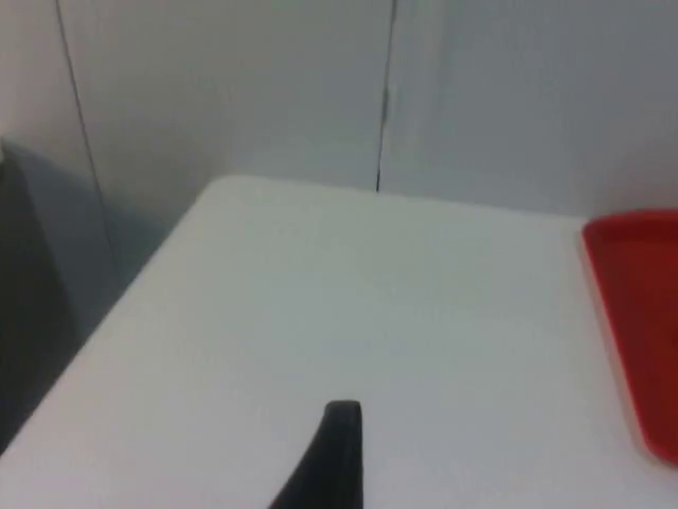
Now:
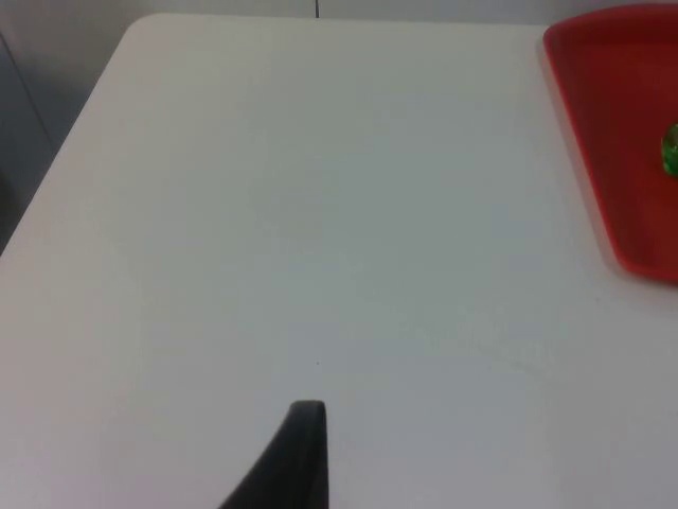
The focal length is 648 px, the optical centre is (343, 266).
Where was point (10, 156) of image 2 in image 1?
[78, 277]
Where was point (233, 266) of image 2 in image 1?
[278, 412]
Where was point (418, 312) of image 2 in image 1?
[451, 481]
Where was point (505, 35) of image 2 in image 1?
[547, 223]
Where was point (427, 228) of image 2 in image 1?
[464, 397]
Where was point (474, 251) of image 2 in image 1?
[508, 426]
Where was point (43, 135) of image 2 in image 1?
[113, 262]
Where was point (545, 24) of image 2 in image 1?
[584, 217]
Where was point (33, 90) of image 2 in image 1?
[113, 223]
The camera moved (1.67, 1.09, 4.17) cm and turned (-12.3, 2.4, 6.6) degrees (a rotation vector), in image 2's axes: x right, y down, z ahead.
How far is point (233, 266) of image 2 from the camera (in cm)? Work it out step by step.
Same point in image 1: (278, 412)
Lens distortion: small
Corrected for the turn = (278, 412) rotated by (12.3, -2.4, -6.6) degrees = (261, 279)
Shift in x = 261 - 233 = 28 px
Pixels from centre = 261 - 343 = -82 px
Depth = (focal length × move right - pixels from centre × move ahead) / shift = (648 × 1.67 - (-82) × 4.17) / 28 = (1082.16 - (-341.94)) / 28 = 1424.1 / 28 = 50.9 cm
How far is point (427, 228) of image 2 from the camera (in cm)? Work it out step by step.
Same point in image 1: (464, 397)
Lens distortion: small
Corrected for the turn = (464, 397) rotated by (12.3, -2.4, -6.6) degrees = (440, 243)
Shift in y = 243 - 228 = 15 px
Pixels from centre = 243 - 266 = -23 px
Depth = (focal length × move down - pixels from centre × move ahead) / shift = (648 × 1.09 - (-23) × 4.17) / 15 = (706.32 - (-95.91)) / 15 = 802.23 / 15 = 53.5 cm
